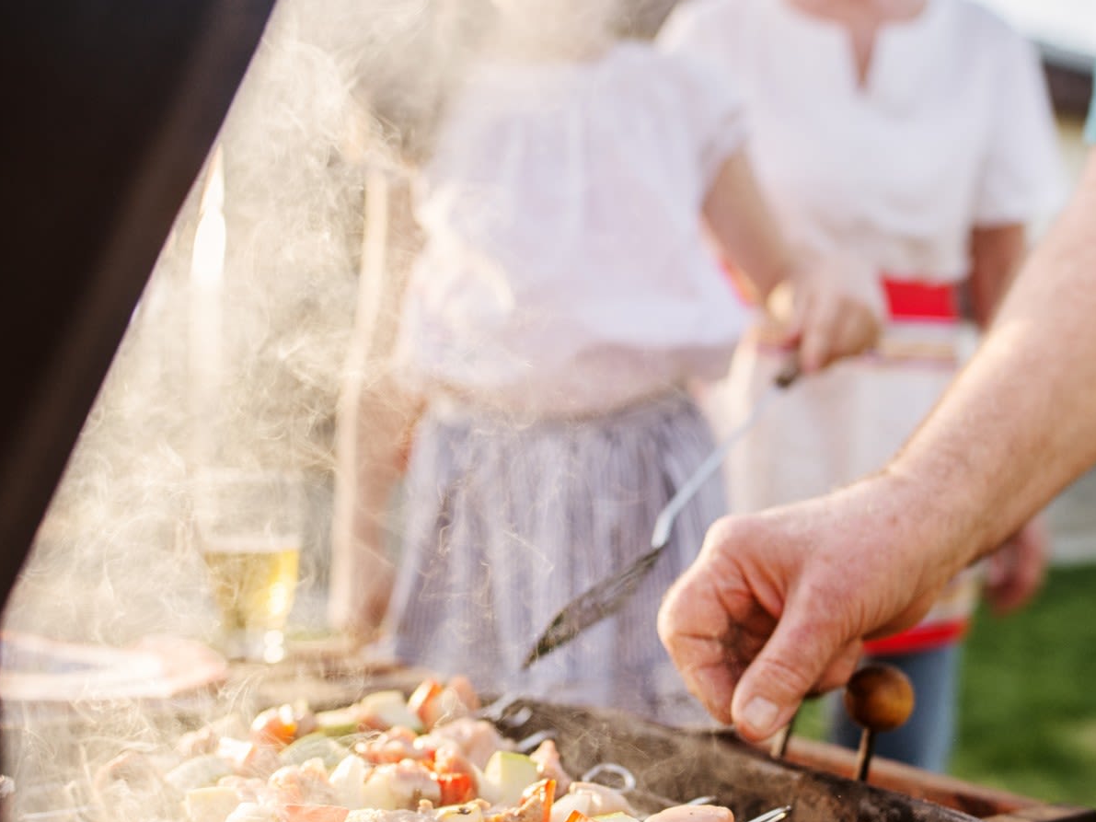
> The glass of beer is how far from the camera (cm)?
98 centimetres
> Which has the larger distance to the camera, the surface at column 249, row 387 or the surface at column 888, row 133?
the surface at column 888, row 133
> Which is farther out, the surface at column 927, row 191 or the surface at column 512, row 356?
the surface at column 927, row 191
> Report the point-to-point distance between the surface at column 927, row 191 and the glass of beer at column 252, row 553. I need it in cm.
71 centimetres
